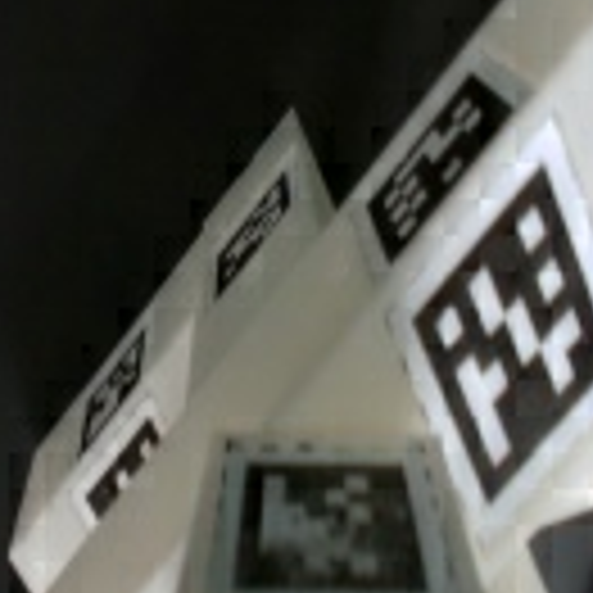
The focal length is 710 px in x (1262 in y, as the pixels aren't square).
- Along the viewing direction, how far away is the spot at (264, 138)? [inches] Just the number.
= 7.4
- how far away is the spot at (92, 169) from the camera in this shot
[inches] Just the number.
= 7.3
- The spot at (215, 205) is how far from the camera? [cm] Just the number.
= 18.9
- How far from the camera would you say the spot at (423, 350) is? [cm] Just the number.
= 9.3
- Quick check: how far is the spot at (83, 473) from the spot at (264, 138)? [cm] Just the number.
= 6.6
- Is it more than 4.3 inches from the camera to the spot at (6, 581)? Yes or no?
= Yes
